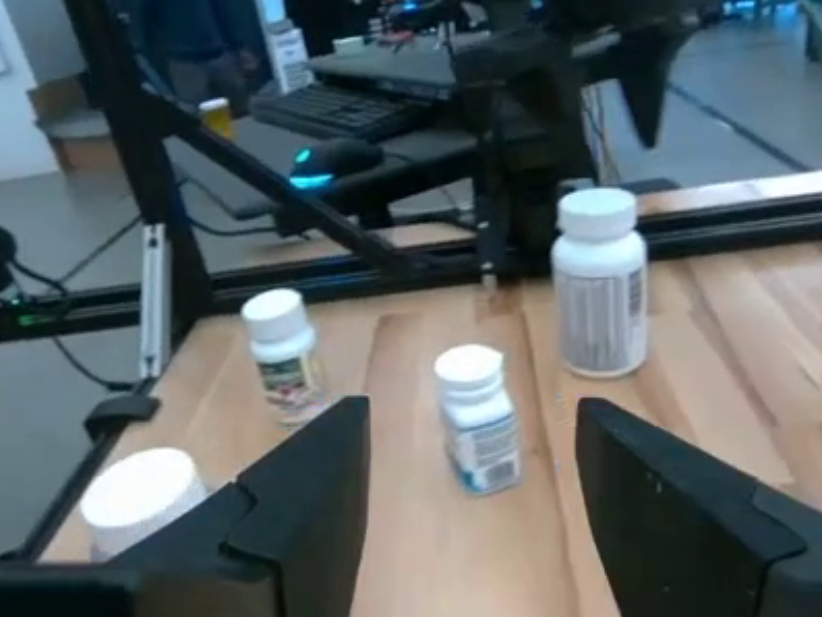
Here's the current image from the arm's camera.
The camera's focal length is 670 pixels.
To blur out the white bottle at (599,251) for privacy, which half of the image should I blur, left or right?
a: left
b: right
b
To slide the white bottle at (599,251) to the nearest side edge of the photo, which way should it move, right or left?
a: left
b: right
b
